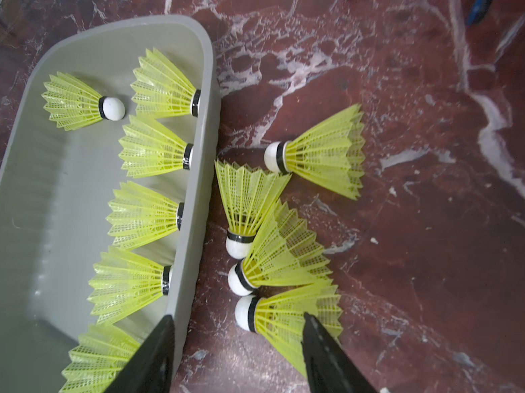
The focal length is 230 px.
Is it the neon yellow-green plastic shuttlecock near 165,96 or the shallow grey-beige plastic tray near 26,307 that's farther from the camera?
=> shallow grey-beige plastic tray
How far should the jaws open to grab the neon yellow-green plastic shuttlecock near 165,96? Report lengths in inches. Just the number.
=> 2.2
